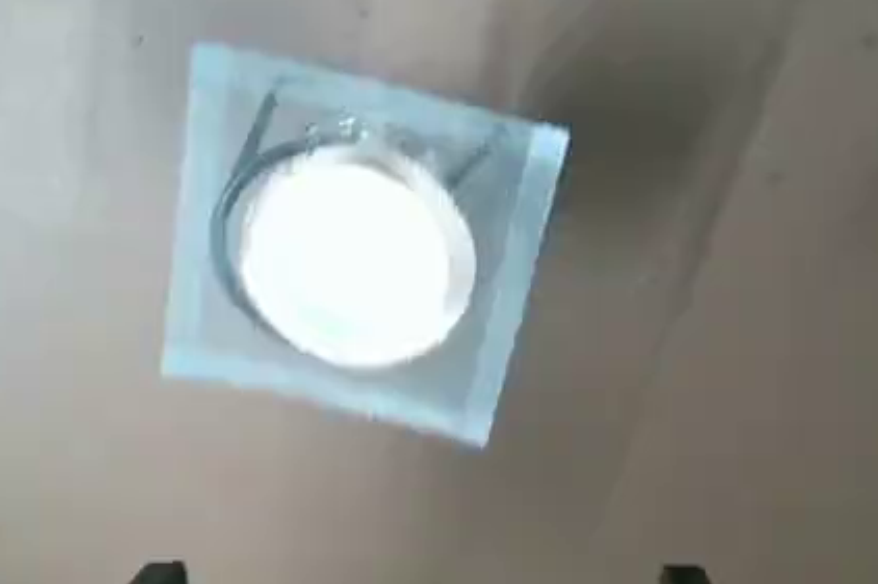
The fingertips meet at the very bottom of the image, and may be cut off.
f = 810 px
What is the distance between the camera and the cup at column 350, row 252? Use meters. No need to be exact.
~0.29 m
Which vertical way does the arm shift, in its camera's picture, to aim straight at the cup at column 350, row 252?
up
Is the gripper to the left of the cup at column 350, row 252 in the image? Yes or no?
no
